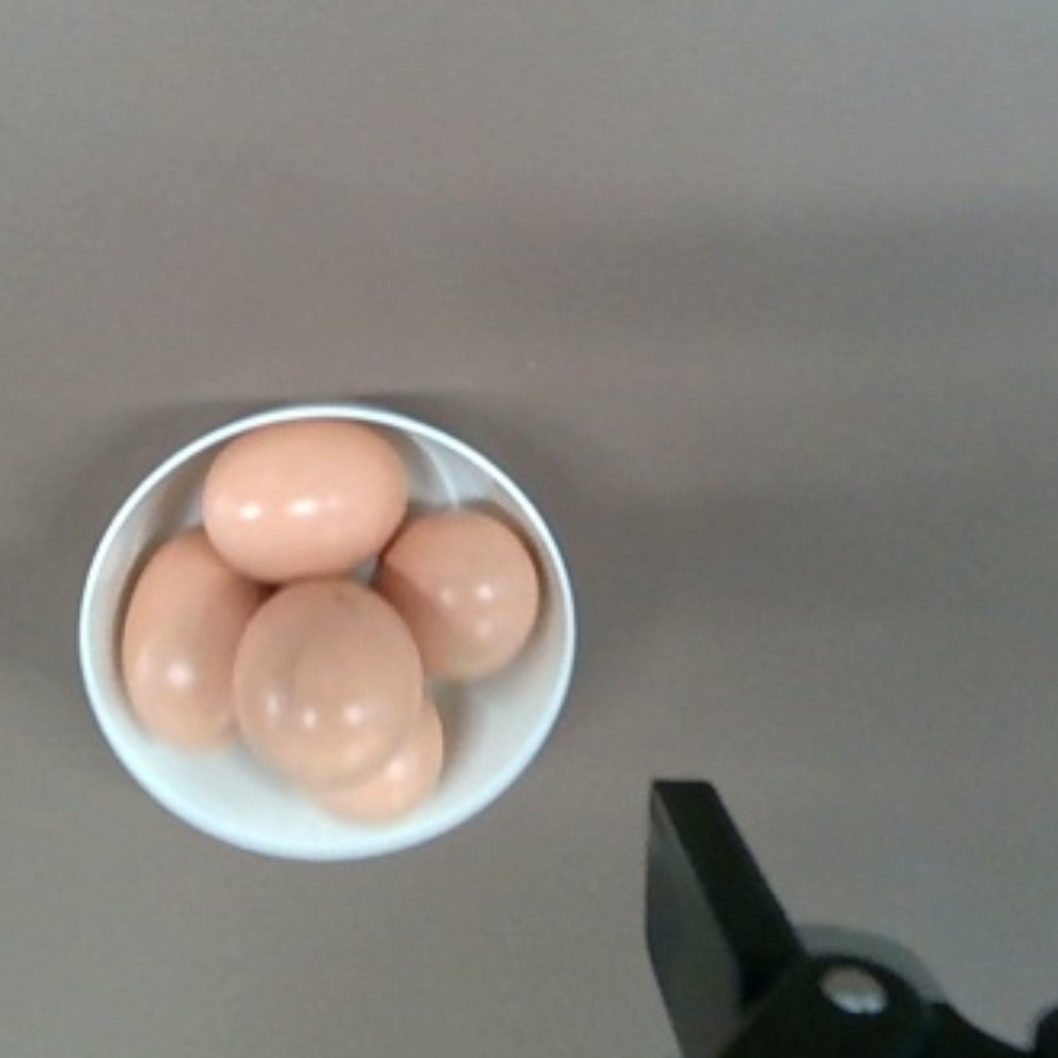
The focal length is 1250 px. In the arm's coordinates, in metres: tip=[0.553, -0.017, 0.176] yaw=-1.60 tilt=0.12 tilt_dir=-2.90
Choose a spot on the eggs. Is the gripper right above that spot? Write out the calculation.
Eggs: pixel (325, 668)
Where the gripper would land: (305, 490)
Gap right in the picture ≈ 0.003 m
Gap up in the picture ≈ -0.029 m
Picture right, in the arm's axes = (cos(yaw), sin(yaw)) = (cos(-1.60), sin(-1.60)) = (-0.029, -1.000)
Picture up, in the arm's axes = (-sin(yaw), cos(yaw)) = (1.000, -0.029)
Move = gap right × picture right + gap up × picture up = 0.003 × (-0.029, -1.000) + (-0.029) × (1.000, -0.029) = (-0.029, -0.002) m
Goal = tip + move = (0.553, -0.017) + (-0.029, -0.002) = (0.524, -0.019) m
Distance to move = √((-0.029)² + (-0.002)²) = 0.029 m
Lined up (within 0.02 m)? 0.029 ≥ 0.02, so no
